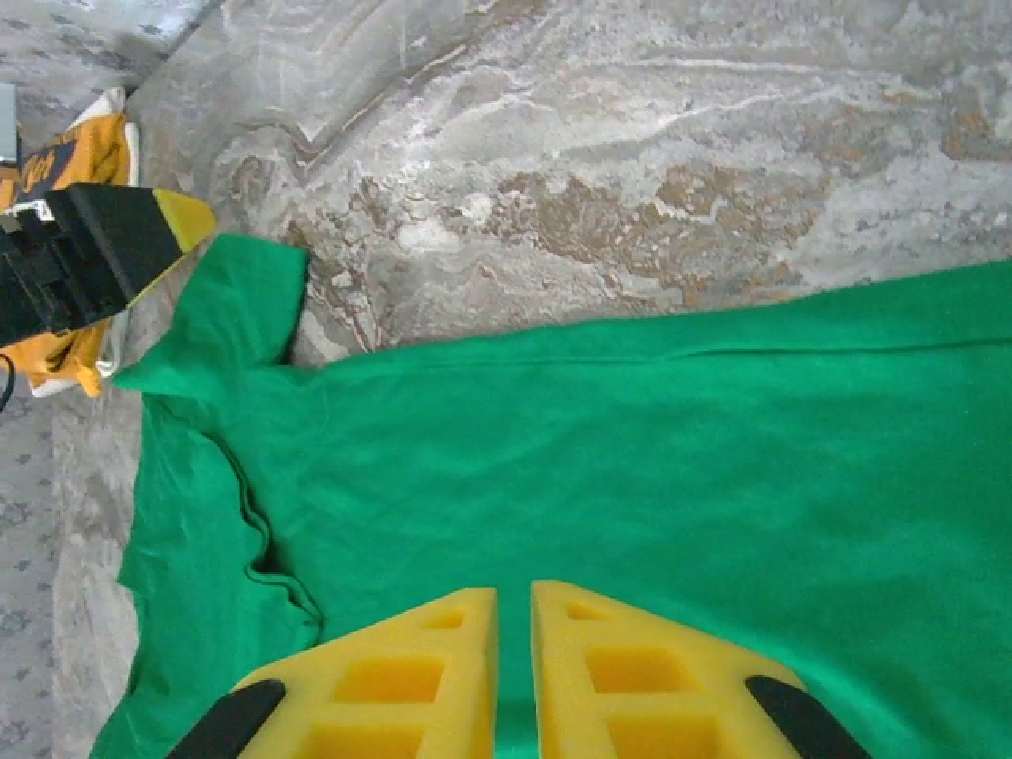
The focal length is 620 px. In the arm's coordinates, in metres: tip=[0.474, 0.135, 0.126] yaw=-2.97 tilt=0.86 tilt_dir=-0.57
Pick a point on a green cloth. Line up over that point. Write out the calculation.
Green cloth: pixel (781, 478)
Spot straight below the gripper: (758, 530)
Offset right in the image ~ 0.007 m
Offset up in the image ~ 0.014 m
Image right, in the arm's axes = (cos(yaw), sin(yaw)) = (cos(-2.97), sin(-2.97)) = (-0.985, -0.171)
Image up, in the arm's axes = (-sin(yaw), cos(yaw)) = (0.171, -0.985)
Move = offset right * image right + offset up * image up = 0.007 * (-0.985, -0.171) + 0.014 * (0.171, -0.985) = (-0.005, -0.015) m
Target = tip + move = (0.474, 0.135) + (-0.005, -0.015) = (0.469, 0.120) m
Length of the move = sqrt((-0.005)**2 + (-0.015)**2) = 0.016 m
Lined up already (within 0.02 m)? 0.016 < 0.02, so yes
